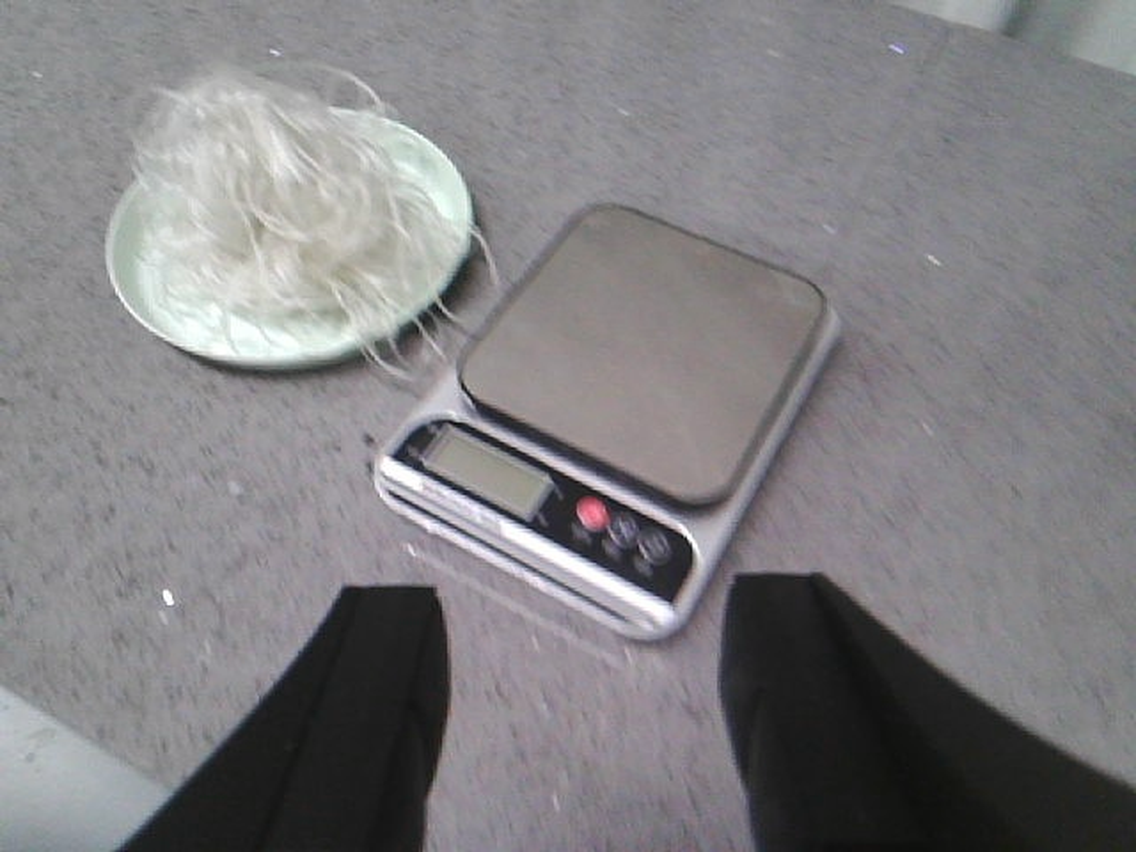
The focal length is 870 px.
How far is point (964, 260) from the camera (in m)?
0.486
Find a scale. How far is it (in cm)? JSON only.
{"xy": [593, 448], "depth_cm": 37.0}
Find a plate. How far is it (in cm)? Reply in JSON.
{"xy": [222, 336], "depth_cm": 42.4}
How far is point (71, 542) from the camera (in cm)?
37.8
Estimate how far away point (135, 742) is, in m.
0.333
